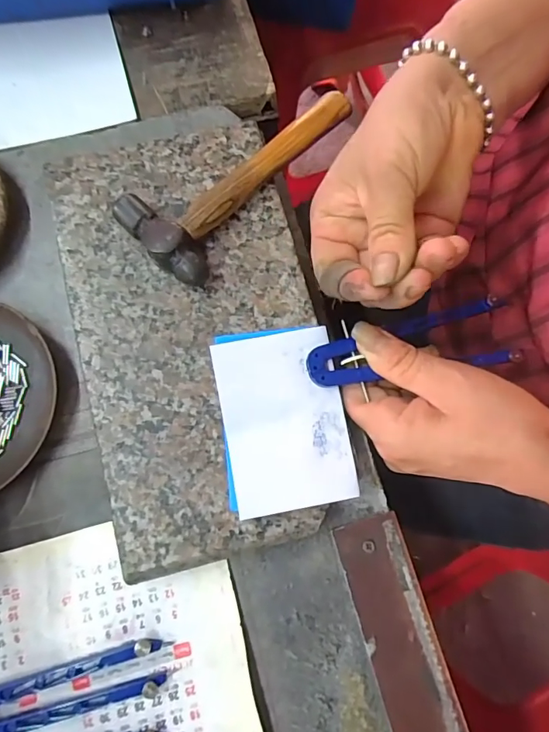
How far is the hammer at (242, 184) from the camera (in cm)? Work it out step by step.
Edges: (338, 91), (177, 279)
True size across the view ≈ 14.5 cm
Apparent size = √((338 − 177)² + (279 − 91)²) = 248 px
Focal length ≈ 450 px
Distance = focal length × true size ÷ apparent size = 450 × 14.5 ÷ 248 = 26.3 cm
